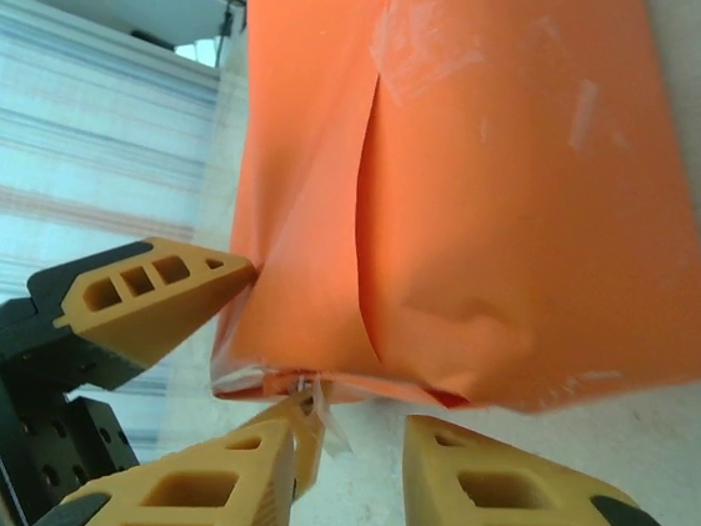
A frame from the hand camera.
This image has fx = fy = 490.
Q1. Which one is more in the foreground, the orange paper at x=525, y=216 or the beige tabletop at x=700, y=492?
A1. The orange paper

Q2. Looking at this photo, what's the depth of point x=31, y=484? Round it.
A2. 0.13 m

Q3. Depth estimate for point x=421, y=337, please. Round it.
A3. 0.08 m

Q4. Please give distance of the beige tabletop at x=700, y=492 from the orange paper at x=525, y=216. Round it.
A4. 0.08 m

